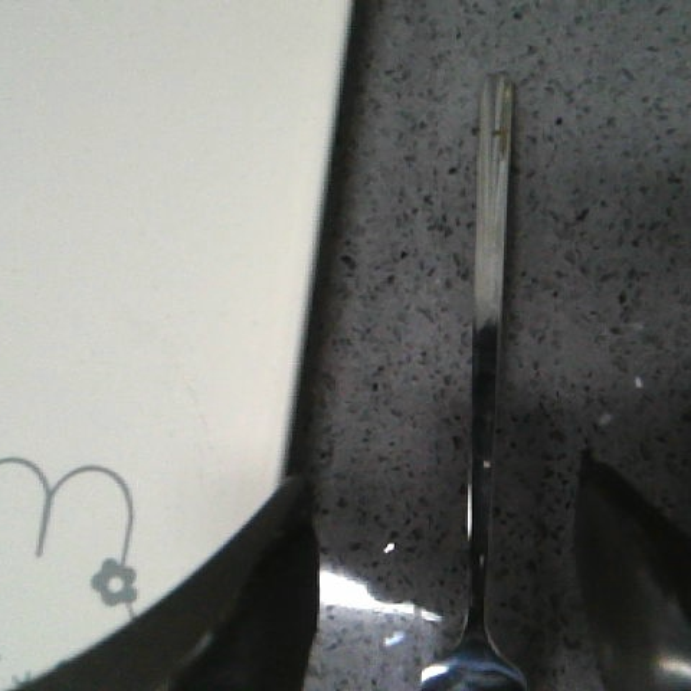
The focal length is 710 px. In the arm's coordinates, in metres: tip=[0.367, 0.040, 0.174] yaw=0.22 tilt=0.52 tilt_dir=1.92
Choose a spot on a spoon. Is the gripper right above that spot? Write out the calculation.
Spoon: pixel (474, 668)
Where the gripper would land: (467, 497)
Error right in the image ≈ 0.001 m
Error up in the image ≈ -0.038 m
Image right, in the arm's axes = (cos(yaw), sin(yaw)) = (cos(0.22), sin(0.22)) = (0.976, 0.218)
Image up, in the arm's axes = (-sin(yaw), cos(yaw)) = (-0.218, 0.976)
Move = error right * image right + error up * image up = 0.001 * (0.976, 0.218) + (-0.038) * (-0.218, 0.976) = (0.009, -0.037) m
New position = tip + move = (0.367, 0.040) + (0.009, -0.037) = (0.376, 0.003) m
Length of the move = sqrt(0.009^2 + (-0.037)^2) = 0.038 m
Lined up (within 0.02 m)? 0.038 >= 0.02, so no
